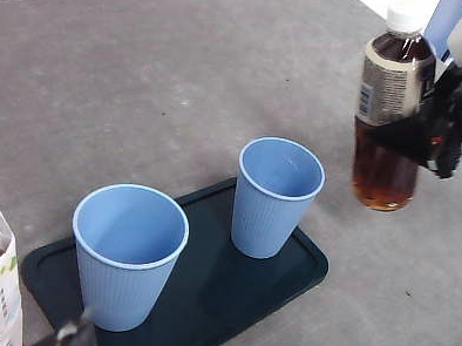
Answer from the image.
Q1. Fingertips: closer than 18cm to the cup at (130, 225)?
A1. No

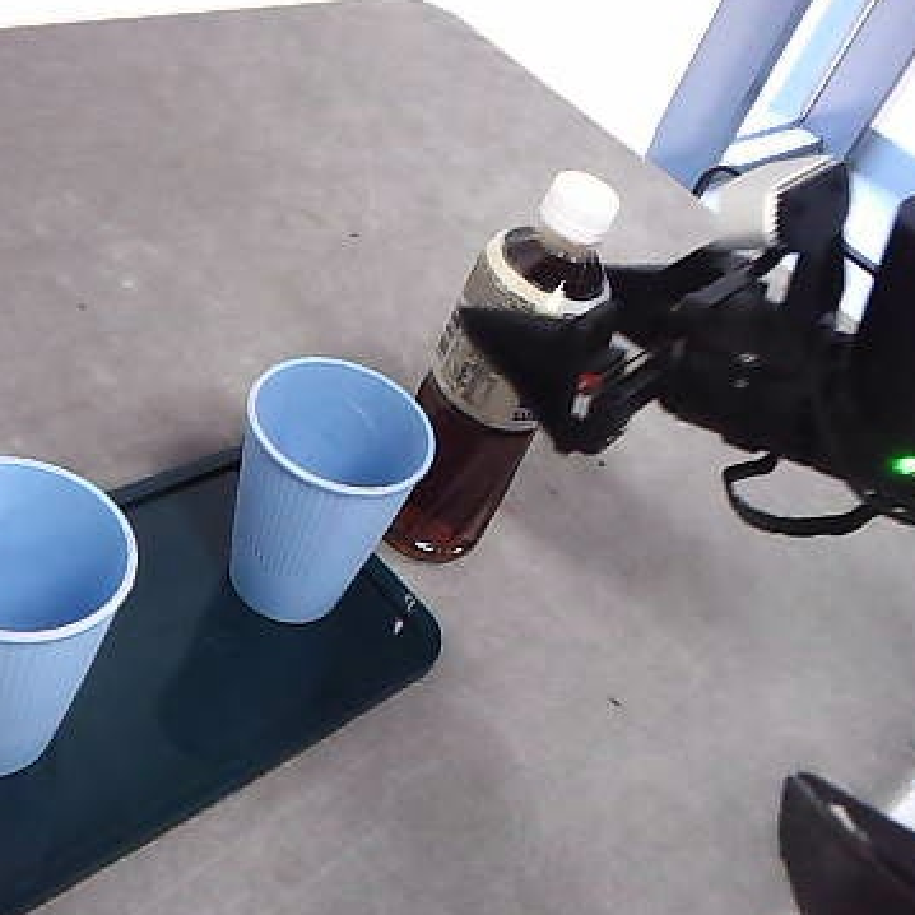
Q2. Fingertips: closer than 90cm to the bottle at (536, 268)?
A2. Yes

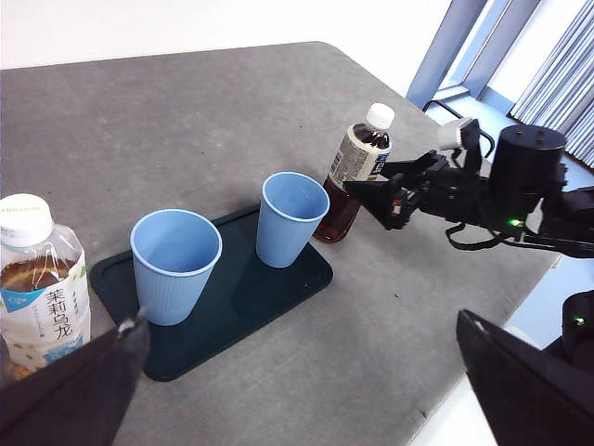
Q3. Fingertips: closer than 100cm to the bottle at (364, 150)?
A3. Yes

